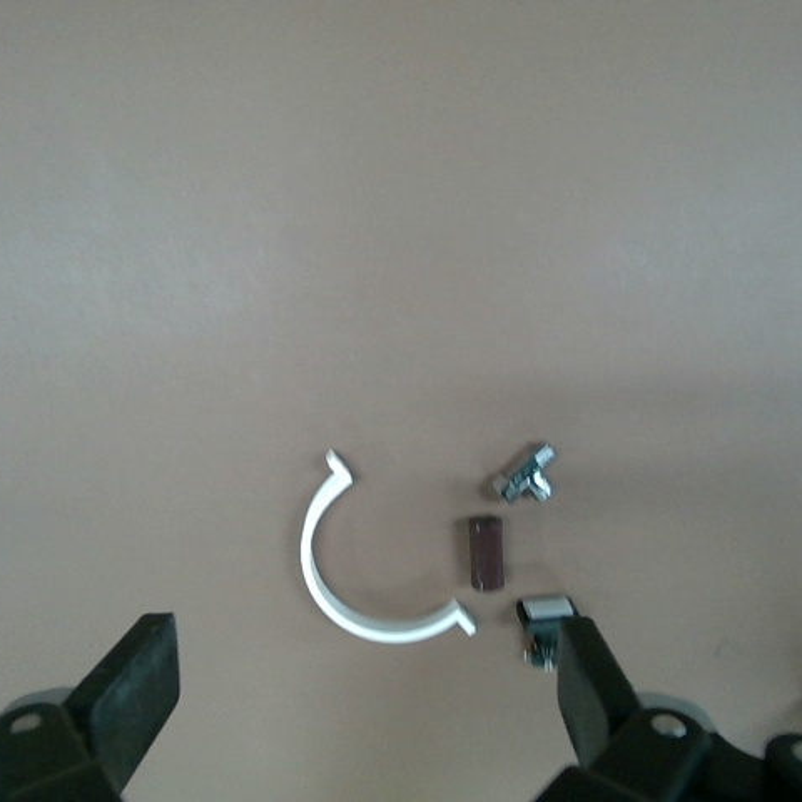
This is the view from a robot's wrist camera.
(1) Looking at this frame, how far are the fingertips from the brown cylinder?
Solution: approx. 395 millimeters
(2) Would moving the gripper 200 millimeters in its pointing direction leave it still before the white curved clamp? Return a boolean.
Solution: true
